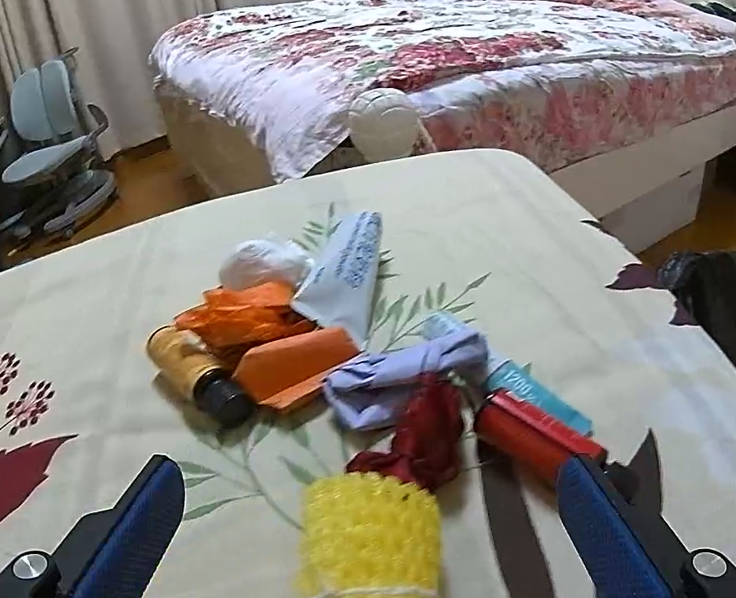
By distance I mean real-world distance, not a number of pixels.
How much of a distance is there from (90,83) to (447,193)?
2.738 metres

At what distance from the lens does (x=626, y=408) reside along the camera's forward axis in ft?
0.681

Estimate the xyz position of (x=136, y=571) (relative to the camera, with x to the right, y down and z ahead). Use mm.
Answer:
(-45, 52, 80)

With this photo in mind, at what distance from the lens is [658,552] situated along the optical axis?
69mm

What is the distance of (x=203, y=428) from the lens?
0.747 ft

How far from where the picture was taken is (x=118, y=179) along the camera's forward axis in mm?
2469

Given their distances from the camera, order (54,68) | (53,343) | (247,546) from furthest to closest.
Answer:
(54,68)
(53,343)
(247,546)

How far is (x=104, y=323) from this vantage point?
310mm

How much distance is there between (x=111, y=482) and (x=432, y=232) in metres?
0.252

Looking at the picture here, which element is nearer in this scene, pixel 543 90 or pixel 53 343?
pixel 53 343

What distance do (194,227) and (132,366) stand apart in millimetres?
162

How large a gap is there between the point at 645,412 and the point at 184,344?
0.226 metres

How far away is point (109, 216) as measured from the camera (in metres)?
2.111

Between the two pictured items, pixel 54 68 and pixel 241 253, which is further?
pixel 54 68

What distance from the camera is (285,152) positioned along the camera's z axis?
68.7 centimetres

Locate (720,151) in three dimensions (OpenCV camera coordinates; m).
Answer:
(1.165, -0.510, 1.327)

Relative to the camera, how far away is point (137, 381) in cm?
26.0
